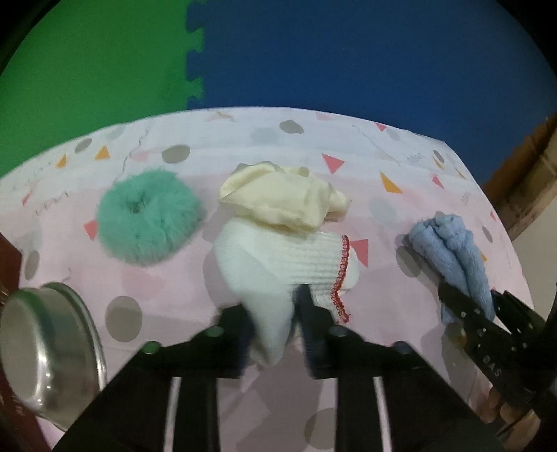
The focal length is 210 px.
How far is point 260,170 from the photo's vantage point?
12.9 centimetres

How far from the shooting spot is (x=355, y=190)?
0.203 metres

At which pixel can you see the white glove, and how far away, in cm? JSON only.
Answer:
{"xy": [279, 264], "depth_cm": 11.8}

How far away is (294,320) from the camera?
0.355 feet

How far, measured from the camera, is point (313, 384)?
10.9 cm

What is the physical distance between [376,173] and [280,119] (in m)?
0.138

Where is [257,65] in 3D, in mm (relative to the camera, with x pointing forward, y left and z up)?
(217, 26, 226)

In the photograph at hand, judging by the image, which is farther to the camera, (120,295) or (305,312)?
(120,295)

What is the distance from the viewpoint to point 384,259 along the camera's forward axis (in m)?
0.166

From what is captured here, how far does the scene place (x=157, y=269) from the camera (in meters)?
0.132

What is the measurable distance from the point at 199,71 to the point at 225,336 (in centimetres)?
30.1

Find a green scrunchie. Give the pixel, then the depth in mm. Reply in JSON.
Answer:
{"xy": [148, 216], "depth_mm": 124}

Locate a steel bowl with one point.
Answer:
(49,351)

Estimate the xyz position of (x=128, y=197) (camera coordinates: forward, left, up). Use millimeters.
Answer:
(128, 109, 29)

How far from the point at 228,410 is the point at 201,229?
12.6 cm

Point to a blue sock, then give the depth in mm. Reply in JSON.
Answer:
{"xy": [453, 250], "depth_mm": 131}

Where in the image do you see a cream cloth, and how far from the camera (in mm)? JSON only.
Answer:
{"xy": [282, 202], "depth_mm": 118}

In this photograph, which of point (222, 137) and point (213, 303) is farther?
point (222, 137)

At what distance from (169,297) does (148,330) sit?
0.089ft

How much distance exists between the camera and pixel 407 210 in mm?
204

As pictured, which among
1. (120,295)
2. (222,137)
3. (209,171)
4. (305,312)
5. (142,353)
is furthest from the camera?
(222,137)

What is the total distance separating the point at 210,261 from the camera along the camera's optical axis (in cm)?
14.2
